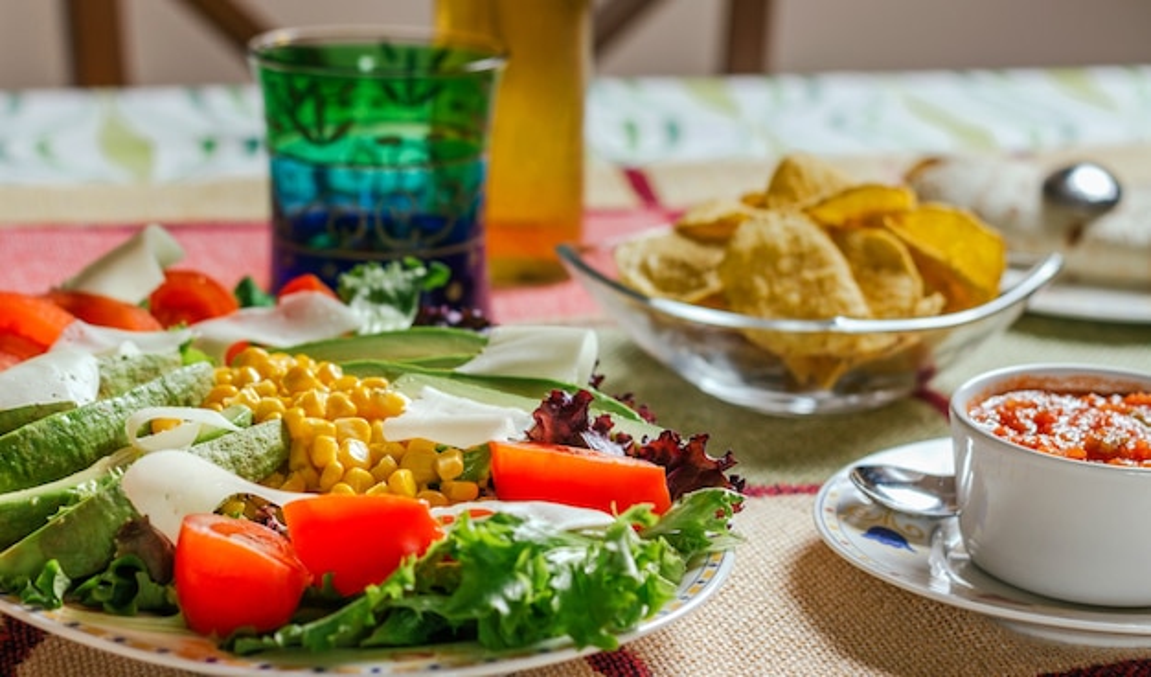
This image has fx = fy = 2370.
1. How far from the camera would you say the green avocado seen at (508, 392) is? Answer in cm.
76.3 centimetres
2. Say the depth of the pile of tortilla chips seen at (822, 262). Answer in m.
0.848 metres
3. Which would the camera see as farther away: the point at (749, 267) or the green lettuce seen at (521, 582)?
the point at (749, 267)
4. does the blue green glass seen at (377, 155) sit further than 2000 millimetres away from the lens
nope
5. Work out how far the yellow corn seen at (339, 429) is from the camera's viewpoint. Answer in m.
0.706 metres
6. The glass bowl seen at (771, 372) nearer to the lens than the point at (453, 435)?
nope
